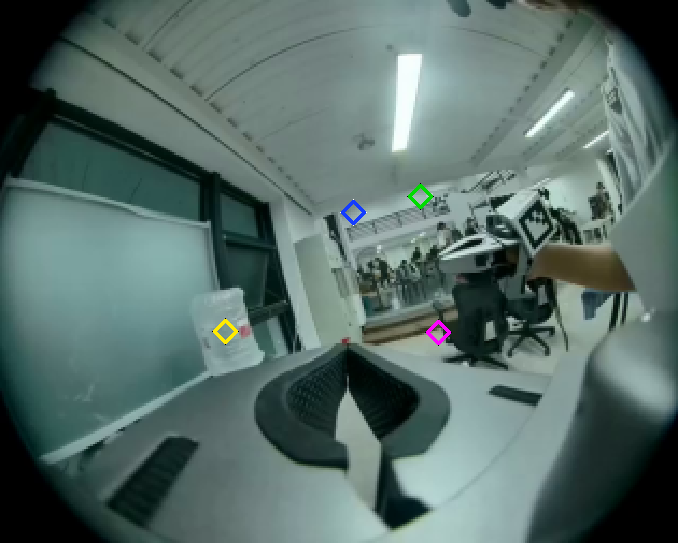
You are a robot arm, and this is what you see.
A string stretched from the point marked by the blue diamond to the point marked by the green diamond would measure 347 centimetres.
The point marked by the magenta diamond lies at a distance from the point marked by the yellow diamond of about 256 centimetres.
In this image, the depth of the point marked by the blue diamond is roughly 764 centimetres.
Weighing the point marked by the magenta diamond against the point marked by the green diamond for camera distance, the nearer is the point marked by the magenta diamond.
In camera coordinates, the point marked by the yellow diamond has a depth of 61 centimetres.
